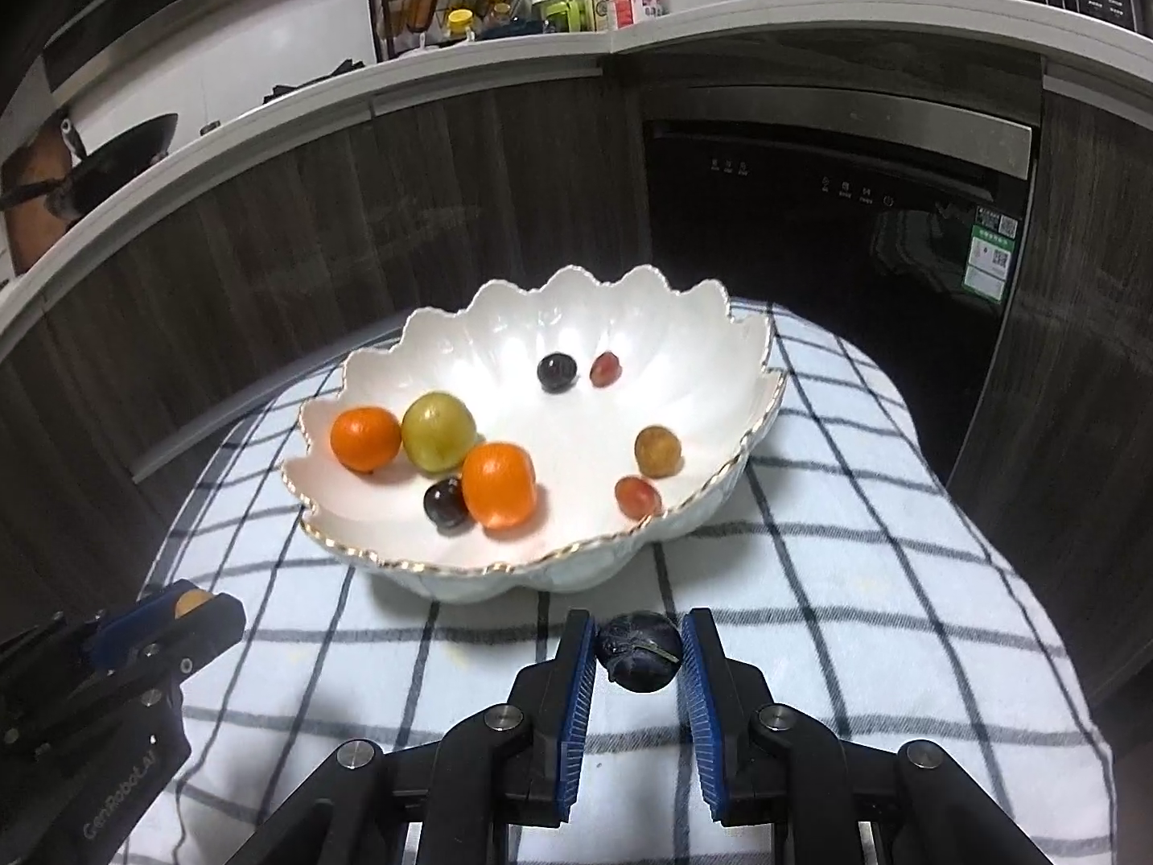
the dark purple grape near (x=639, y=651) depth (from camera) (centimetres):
10.8
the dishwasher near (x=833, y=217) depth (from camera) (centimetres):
46.6
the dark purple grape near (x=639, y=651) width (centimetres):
1.9
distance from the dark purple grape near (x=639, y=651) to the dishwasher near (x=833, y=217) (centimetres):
54.1
